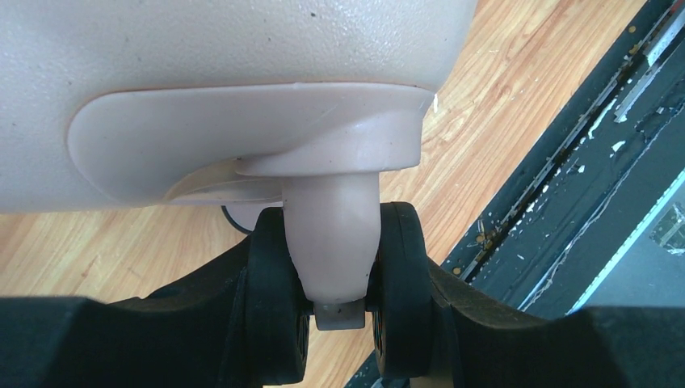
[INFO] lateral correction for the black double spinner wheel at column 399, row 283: right 0.014m
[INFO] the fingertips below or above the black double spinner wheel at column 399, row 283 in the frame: above
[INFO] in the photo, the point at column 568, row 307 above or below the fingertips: below
